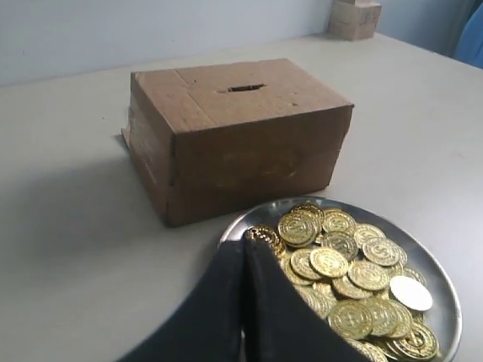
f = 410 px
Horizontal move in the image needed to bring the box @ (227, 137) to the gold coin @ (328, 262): right.
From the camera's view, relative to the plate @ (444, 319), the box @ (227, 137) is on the left.
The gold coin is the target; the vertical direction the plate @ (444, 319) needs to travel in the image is up.
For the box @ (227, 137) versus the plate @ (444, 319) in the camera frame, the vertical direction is up.
